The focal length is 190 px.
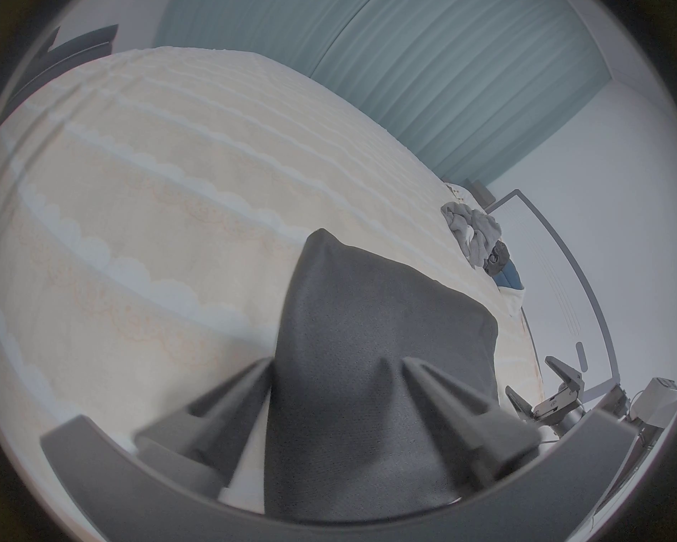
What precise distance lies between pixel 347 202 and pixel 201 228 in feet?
0.49

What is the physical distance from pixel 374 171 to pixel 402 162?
337 mm

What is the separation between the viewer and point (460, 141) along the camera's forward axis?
43.73 inches

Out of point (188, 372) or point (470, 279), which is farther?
point (470, 279)

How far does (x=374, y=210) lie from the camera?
230 mm

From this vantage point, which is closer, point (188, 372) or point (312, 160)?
point (188, 372)

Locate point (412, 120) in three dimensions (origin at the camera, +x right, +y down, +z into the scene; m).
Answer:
(0.544, -1.108, 1.078)

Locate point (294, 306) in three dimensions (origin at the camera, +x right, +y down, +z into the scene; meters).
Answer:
(-0.025, 0.021, 0.104)

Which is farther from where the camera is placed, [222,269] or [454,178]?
[454,178]

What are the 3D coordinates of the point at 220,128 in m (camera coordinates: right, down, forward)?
(-0.123, -0.149, 0.142)

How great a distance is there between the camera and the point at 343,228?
0.17 m

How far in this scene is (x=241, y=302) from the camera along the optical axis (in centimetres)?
9.1

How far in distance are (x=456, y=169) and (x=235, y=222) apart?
1.85 metres

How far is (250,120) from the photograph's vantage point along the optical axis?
0.18m

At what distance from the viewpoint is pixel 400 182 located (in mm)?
382

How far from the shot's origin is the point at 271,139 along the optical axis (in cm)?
18.1

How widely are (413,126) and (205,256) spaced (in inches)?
63.37

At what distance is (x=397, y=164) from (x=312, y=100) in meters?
0.30

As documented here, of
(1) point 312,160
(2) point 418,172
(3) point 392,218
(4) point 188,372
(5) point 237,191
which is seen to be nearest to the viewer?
(4) point 188,372

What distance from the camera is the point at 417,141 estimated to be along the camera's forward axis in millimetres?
1195

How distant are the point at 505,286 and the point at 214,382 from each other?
0.85m

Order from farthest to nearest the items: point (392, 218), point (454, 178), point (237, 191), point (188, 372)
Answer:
point (454, 178)
point (392, 218)
point (237, 191)
point (188, 372)

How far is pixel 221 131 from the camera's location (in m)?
0.14
